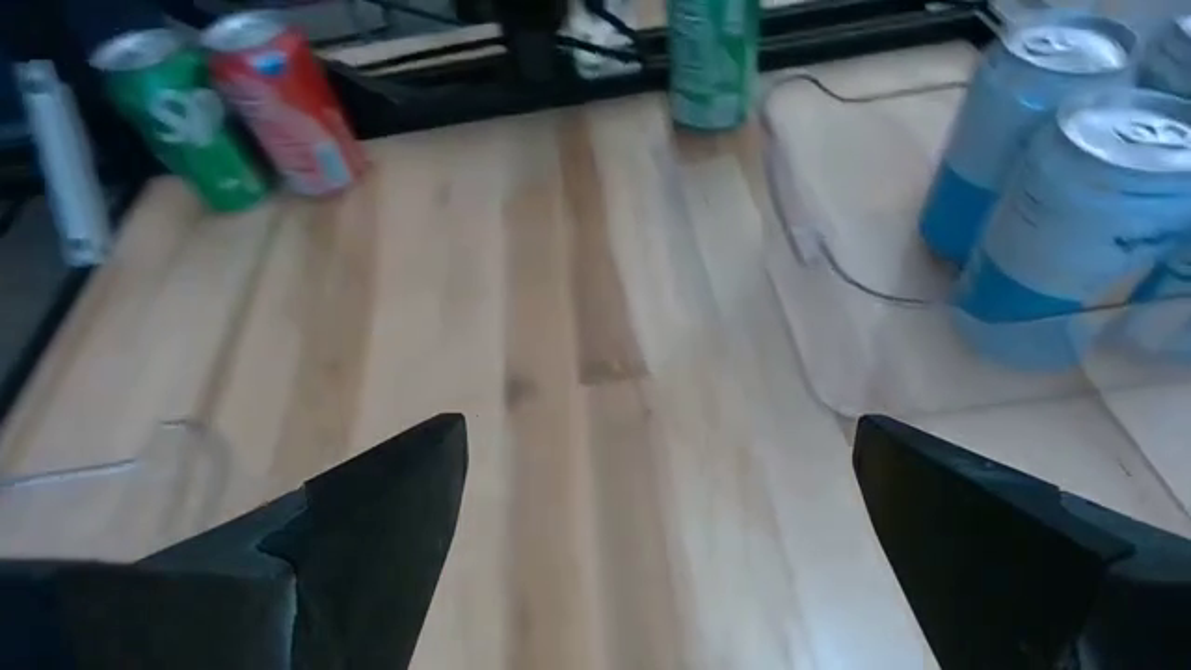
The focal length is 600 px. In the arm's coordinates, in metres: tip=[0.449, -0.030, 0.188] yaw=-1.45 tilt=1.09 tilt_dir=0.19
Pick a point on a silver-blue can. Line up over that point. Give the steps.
Silver-blue can: at (1089, 220)
Spot straight below the gripper: below the image
Offset right in the image ≈ 0.175 m
Offset up in the image ≈ 0.135 m
Image right, in the arm's axes = (cos(yaw), sin(yaw)) = (cos(-1.45), sin(-1.45)) = (0.121, -0.993)
Image up, in the arm's axes = (-sin(yaw), cos(yaw)) = (0.993, 0.121)
Move = offset right × image right + offset up × image up = 0.175 × (0.121, -0.993) + 0.135 × (0.993, 0.121) = (0.155, -0.157) m
Goal = tip + move = (0.449, -0.030) + (0.155, -0.157) = (0.604, -0.187) m
Length of the move = √(0.155² + (-0.157)²) = 0.221 m
Lined up to begin with (within 0.02 m)? 0.221 ≥ 0.02, so no
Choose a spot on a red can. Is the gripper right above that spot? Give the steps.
Red can: at (267, 73)
Spot straight below the gripper: below the image
Offset right in the image ≈ -0.247 m
Offset up in the image ≈ 0.338 m
Image right, in the arm's axes = (cos(yaw), sin(yaw)) = (cos(-1.45), sin(-1.45)) = (0.121, -0.993)
Image up, in the arm's axes = (-sin(yaw), cos(yaw)) = (0.993, 0.121)
Move = offset right × image right + offset up × image up = -0.247 × (0.121, -0.993) + 0.338 × (0.993, 0.121) = (0.306, 0.286) m
Goal = tip + move = (0.449, -0.030) + (0.306, 0.286) = (0.755, 0.256) m
Length of the move = √(0.306² + 0.286²) = 0.419 m
Lined up (within 0.02 m)? 0.419 ≥ 0.02, so no
